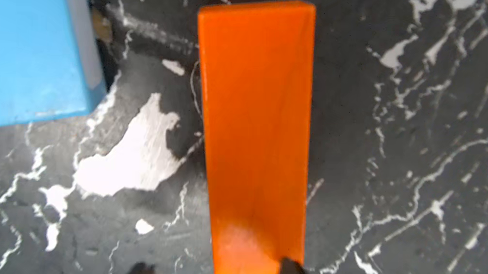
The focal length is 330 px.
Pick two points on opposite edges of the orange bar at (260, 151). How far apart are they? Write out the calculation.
True size ≈ 2.8 cm
Opposite edges: (206, 155), (308, 149)
Apparent size = √((308 - 206)² + (155 - 149)²) = 102 px
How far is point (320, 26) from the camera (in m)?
0.094
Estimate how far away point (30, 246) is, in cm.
11.6
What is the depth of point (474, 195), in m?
0.114
